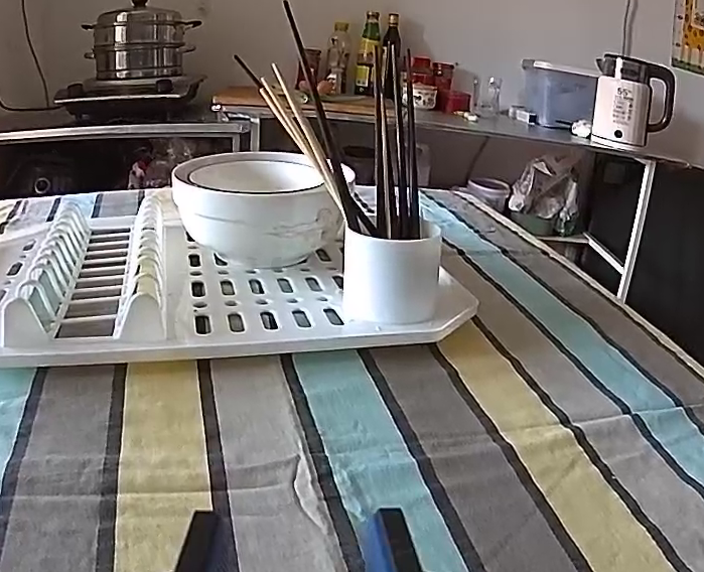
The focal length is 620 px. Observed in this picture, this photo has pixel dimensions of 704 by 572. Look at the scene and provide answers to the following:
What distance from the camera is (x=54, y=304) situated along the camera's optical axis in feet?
1.348

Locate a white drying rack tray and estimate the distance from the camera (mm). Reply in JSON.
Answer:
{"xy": [201, 335], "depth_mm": 388}

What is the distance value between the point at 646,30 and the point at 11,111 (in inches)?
76.03

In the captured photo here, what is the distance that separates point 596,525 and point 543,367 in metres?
0.154

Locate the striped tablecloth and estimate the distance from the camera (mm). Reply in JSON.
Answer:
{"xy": [161, 502], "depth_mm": 256}

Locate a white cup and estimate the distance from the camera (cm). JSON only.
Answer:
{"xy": [392, 277], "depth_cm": 41.0}

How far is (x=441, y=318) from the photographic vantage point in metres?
0.429

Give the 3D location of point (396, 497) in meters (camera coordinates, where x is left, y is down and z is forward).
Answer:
(-0.022, 0.098, 0.276)

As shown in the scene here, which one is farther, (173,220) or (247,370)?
(173,220)

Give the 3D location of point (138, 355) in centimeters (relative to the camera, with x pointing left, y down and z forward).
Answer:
(12.6, 4.0, 35.0)

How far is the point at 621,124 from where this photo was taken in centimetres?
140.7

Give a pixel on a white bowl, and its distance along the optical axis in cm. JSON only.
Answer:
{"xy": [257, 220], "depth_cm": 46.1}

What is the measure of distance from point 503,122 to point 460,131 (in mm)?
278

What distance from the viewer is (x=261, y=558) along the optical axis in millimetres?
233

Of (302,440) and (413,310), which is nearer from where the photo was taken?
(302,440)

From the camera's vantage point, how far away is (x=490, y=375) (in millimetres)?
393

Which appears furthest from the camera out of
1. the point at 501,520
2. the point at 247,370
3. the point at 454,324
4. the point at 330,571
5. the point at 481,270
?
the point at 481,270

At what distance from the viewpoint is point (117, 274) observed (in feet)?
1.551

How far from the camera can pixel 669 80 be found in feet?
4.497

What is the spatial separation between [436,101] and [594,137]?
0.449 m

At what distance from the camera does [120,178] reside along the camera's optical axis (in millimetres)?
1508
